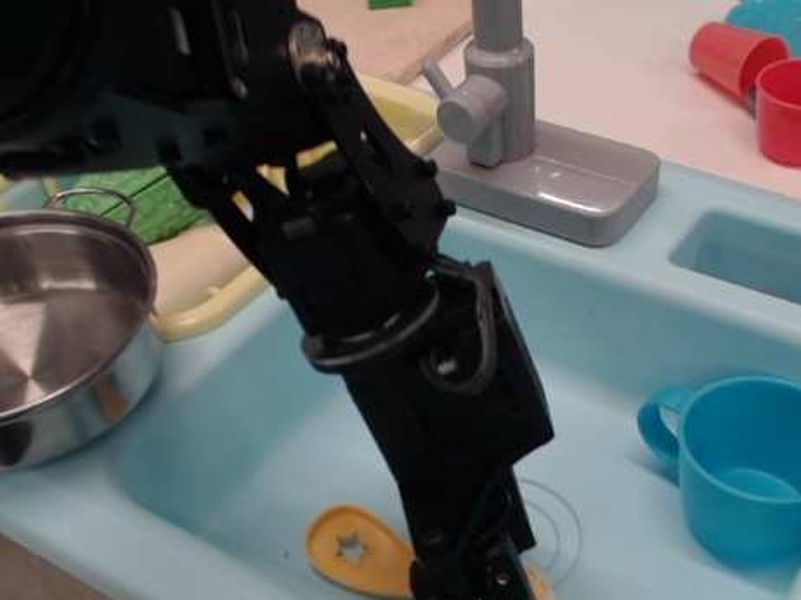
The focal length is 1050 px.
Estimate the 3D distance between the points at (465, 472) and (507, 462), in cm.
1.2
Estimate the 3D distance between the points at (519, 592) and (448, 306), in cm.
7.9
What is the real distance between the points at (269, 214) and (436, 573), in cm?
10.3
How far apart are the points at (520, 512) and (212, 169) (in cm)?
15.7
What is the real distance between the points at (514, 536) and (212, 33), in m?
0.196
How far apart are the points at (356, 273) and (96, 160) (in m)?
0.067
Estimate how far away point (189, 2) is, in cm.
21.5
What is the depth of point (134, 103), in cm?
19.2
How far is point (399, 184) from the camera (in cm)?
26.5
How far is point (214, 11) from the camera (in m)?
0.213
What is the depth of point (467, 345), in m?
0.274
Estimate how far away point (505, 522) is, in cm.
35.4
